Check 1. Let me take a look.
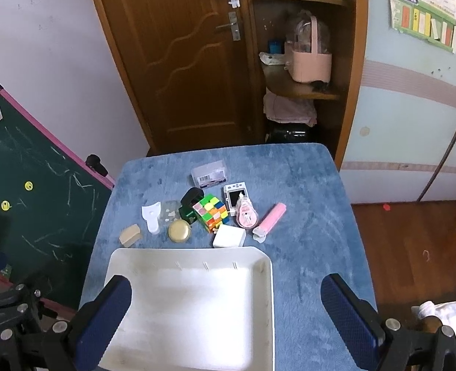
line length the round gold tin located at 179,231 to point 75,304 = 43.6 cm
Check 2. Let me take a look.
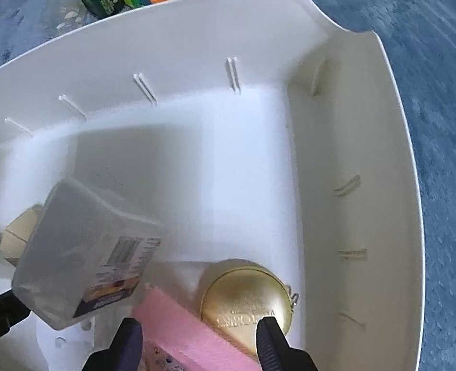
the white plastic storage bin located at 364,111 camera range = 12.8 cm
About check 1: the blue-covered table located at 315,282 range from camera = 39.0 cm
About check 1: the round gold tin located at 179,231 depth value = 49.0 cm
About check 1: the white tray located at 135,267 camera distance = 44.8 cm
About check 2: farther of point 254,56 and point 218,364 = Point 254,56
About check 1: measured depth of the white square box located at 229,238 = 45.4 cm
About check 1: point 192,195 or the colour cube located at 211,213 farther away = Point 192,195
